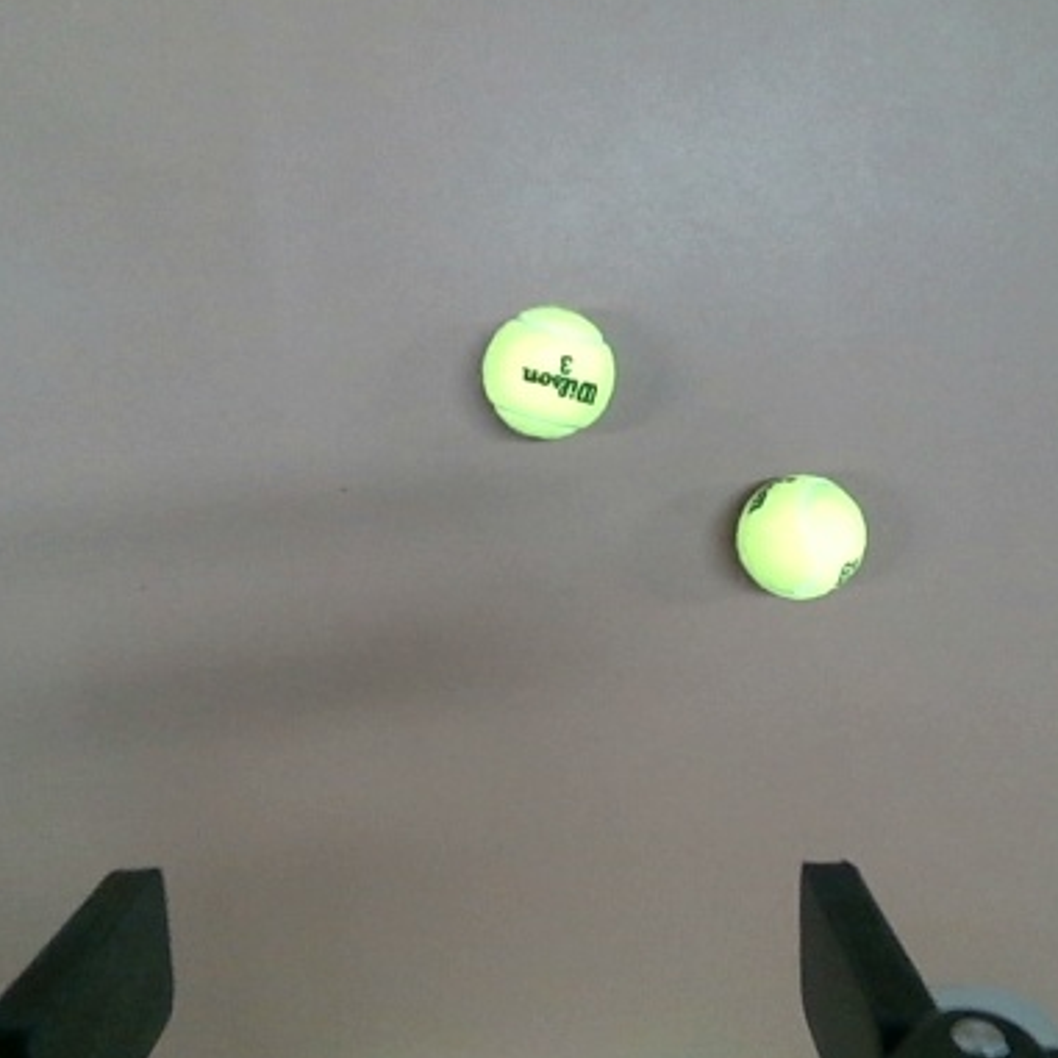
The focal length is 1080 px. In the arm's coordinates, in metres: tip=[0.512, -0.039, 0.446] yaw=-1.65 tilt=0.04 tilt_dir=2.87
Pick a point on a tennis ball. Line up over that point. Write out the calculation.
Tennis ball: pixel (545, 365)
Going straight down, the gripper lands at: (535, 473)
Gap right in the picture ≈ 0.008 m
Gap up in the picture ≈ 0.064 m
Picture right, in the arm's axes = (cos(yaw), sin(yaw)) = (cos(-1.65), sin(-1.65)) = (-0.079, -0.997)
Picture up, in the arm's axes = (-sin(yaw), cos(yaw)) = (0.997, -0.079)
Move = gap right × picture right + gap up × picture up = 0.008 × (-0.079, -0.997) + 0.064 × (0.997, -0.079) = (0.063, -0.013) m
New position = tip + move = (0.512, -0.039) + (0.063, -0.013) = (0.575, -0.052) m
Distance to move = √(0.063² + (-0.013)²) = 0.064 m
Lined up before moving (within 0.02 m)? 0.064 ≥ 0.02, so no
